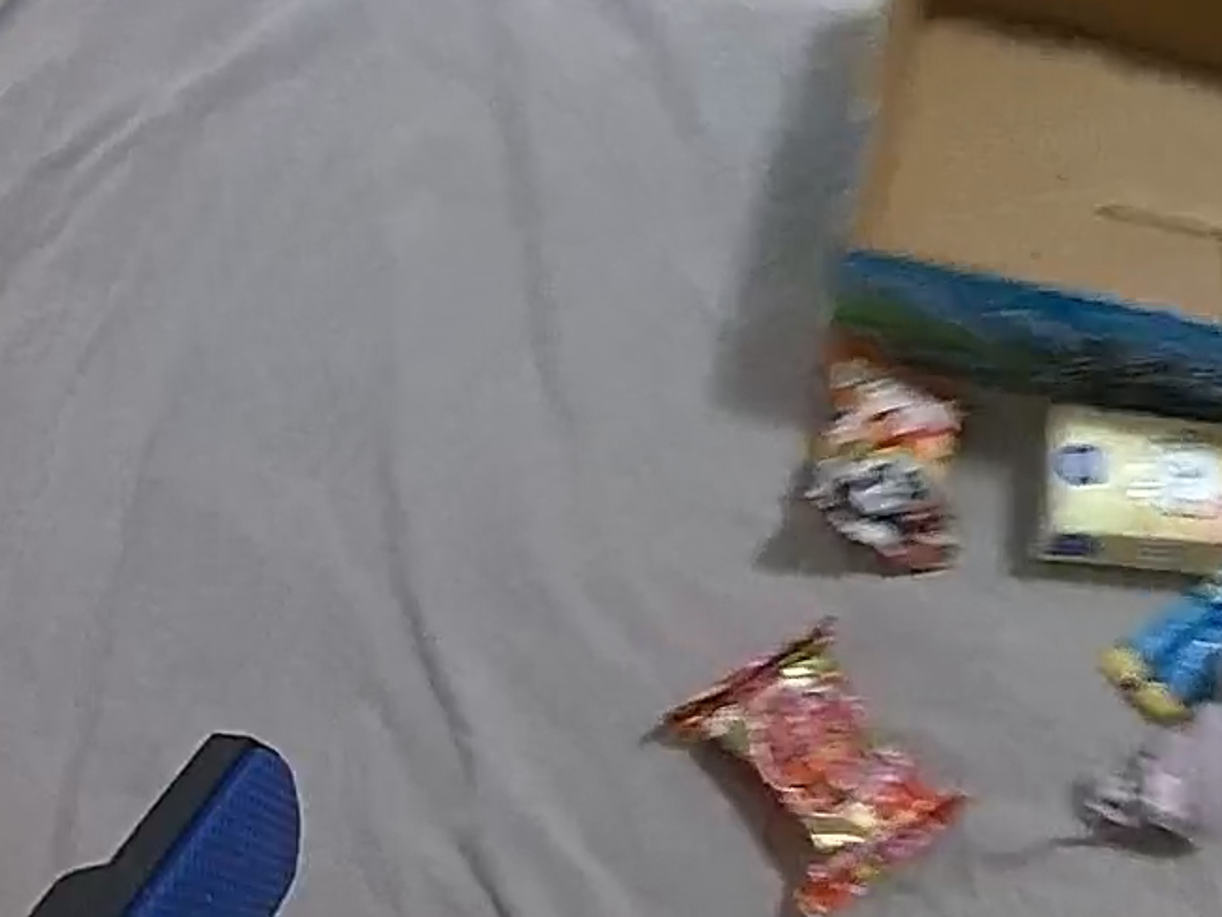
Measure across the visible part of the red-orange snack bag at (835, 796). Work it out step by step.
Actual span ≈ 11.0 cm
Endpoints: (747, 666), (887, 872)
Apparent span = √((887 − 747)² + (872 − 666)²) = 249 px
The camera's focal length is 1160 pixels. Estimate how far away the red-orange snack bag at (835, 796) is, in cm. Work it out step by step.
Distance from the camera = focal length × actual span ÷ apparent span = 1160 × 11.0 ÷ 249 = 51.2 cm
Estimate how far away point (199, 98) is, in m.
0.65
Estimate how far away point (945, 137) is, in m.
0.62
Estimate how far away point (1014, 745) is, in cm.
49.0
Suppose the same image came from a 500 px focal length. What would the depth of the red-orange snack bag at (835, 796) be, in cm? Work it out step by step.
Distance from the camera = focal length × actual span ÷ apparent span = 500 × 11.0 ÷ 249 = 22.1 cm
